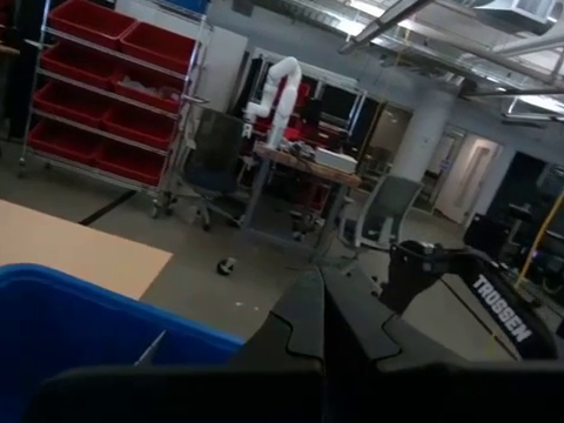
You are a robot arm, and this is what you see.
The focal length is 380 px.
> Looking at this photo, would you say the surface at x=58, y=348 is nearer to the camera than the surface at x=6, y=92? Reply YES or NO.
YES
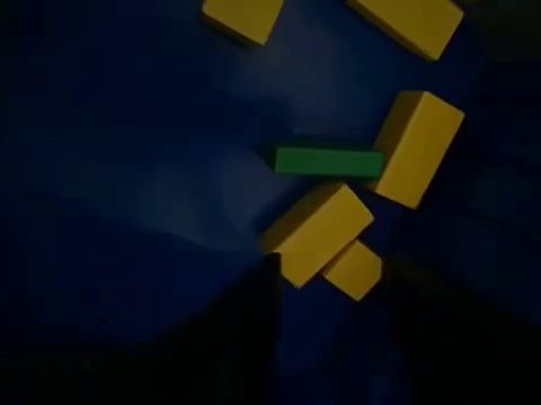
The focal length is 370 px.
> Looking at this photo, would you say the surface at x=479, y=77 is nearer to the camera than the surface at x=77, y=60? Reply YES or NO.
NO
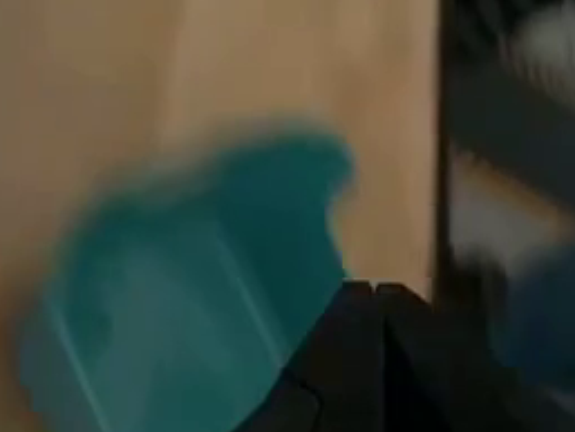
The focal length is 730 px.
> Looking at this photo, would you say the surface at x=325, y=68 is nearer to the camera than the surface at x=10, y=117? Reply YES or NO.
NO
